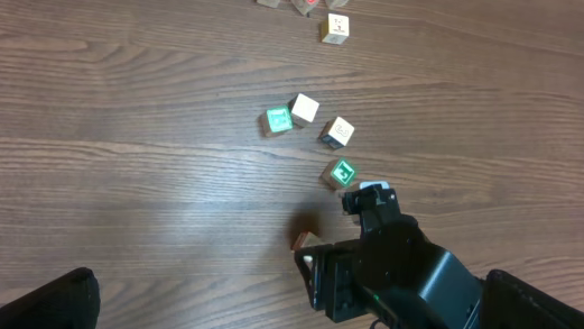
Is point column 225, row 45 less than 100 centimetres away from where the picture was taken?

Yes.

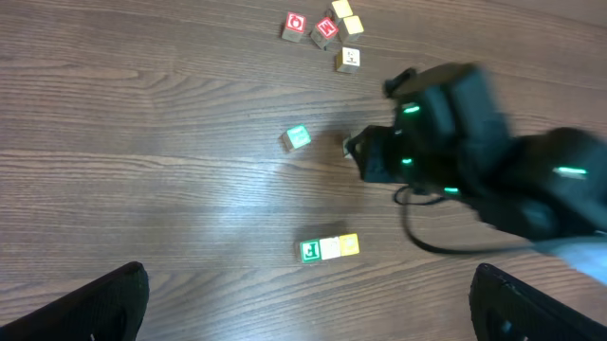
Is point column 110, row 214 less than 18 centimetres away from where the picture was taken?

No.

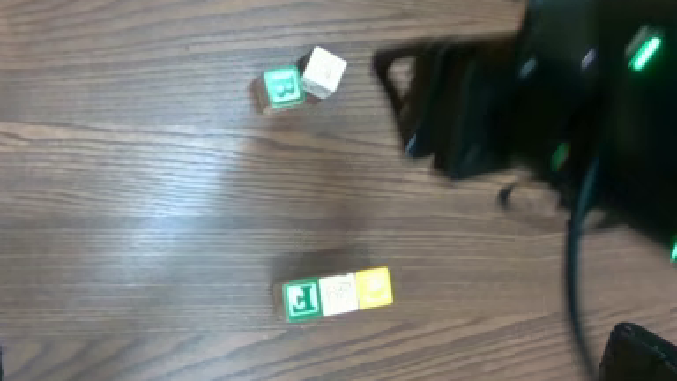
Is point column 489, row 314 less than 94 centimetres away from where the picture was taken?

Yes.

